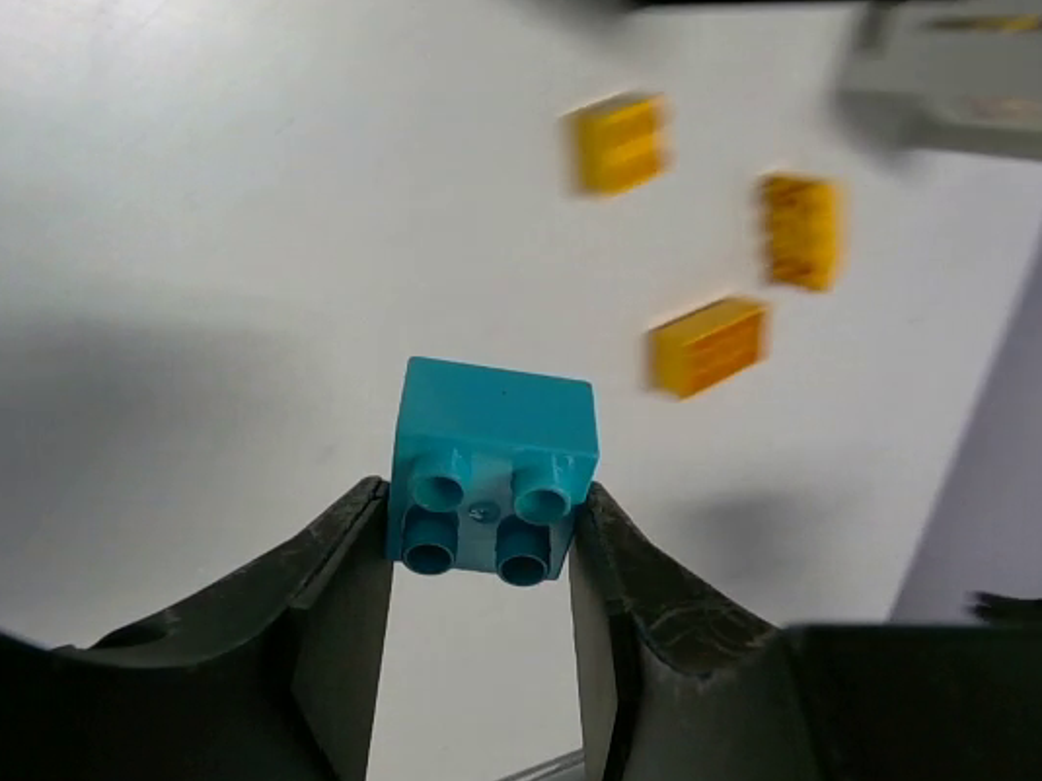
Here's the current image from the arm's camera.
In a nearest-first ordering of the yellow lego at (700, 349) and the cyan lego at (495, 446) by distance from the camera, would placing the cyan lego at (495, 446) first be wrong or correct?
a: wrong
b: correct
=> b
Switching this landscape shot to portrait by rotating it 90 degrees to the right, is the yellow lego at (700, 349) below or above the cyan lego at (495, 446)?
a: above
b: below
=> b
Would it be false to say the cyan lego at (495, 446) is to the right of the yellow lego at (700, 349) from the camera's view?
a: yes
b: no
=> a
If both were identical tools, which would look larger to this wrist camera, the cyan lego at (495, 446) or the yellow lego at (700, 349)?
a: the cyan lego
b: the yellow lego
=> a
